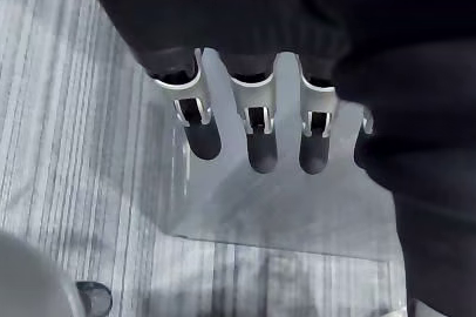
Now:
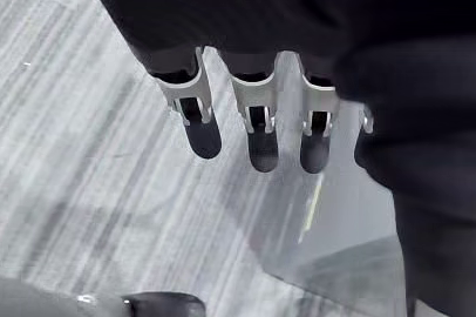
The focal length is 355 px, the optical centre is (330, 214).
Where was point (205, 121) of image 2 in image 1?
on the gripper
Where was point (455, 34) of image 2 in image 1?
on the gripper
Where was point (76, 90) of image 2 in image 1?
out of view
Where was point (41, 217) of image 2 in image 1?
out of view
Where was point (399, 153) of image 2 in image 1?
on the gripper
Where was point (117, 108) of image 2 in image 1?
out of view
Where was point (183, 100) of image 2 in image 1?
on the gripper
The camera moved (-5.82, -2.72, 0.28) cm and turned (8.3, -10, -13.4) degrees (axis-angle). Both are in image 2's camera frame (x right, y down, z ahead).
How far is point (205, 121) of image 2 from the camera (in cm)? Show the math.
Match in image 1: it moves with the camera, so can't triangulate
Depth by eye ≈ 15.6 cm
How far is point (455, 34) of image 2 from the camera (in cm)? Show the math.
Match in image 1: it moves with the camera, so can't triangulate
Depth by eye ≈ 5.0 cm
